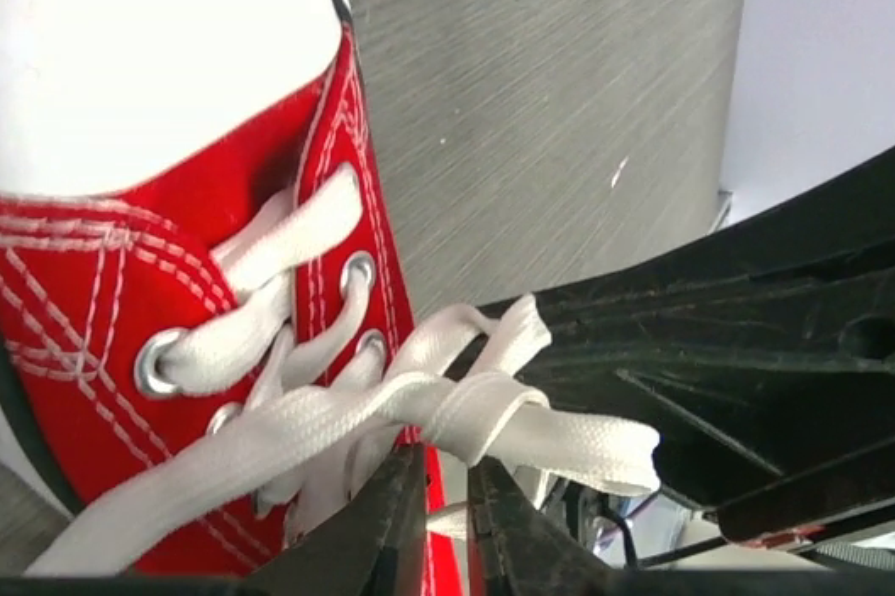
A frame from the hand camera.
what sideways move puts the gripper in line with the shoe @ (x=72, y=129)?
3.8 centimetres left
